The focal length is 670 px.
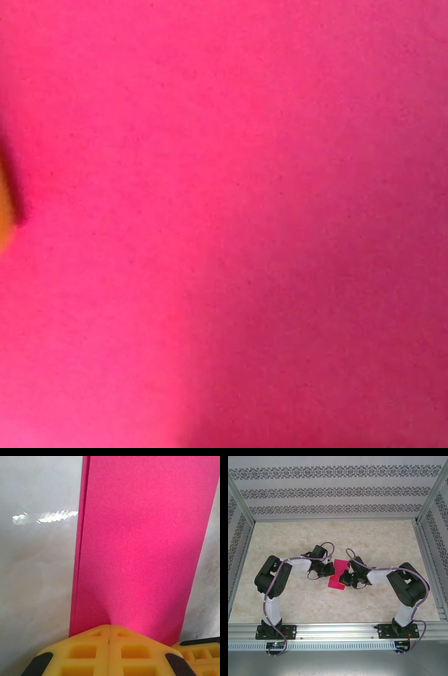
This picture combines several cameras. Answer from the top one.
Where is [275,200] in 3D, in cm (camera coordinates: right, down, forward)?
(0.5, -0.2, 6.8)

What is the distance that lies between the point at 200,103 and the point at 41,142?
0.027m

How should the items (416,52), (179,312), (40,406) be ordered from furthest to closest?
(40,406) → (179,312) → (416,52)

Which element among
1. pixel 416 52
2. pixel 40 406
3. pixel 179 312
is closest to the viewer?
pixel 416 52

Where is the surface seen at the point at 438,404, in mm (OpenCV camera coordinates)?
(20, 17, 62)

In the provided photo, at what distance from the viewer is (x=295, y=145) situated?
6.5cm

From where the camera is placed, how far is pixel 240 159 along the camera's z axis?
69mm

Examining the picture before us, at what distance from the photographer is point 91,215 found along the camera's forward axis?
8.5cm

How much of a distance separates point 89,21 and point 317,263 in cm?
3.7

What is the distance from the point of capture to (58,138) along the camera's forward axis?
0.085 meters

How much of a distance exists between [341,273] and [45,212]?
44 mm

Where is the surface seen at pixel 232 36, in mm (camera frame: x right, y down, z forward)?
(1, -18, 66)

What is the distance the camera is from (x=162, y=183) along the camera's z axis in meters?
0.077

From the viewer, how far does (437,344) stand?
6.1 centimetres

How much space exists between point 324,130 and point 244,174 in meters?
0.010

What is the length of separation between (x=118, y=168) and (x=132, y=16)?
1.7 cm

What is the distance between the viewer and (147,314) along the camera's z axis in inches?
3.29

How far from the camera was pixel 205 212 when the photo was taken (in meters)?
0.074

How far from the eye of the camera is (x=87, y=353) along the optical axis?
0.093 meters

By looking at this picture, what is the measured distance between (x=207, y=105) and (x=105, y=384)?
0.043 meters

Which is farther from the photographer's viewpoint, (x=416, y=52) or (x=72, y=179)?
(x=72, y=179)

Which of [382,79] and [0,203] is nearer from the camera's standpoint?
[382,79]

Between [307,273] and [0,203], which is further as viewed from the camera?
[0,203]
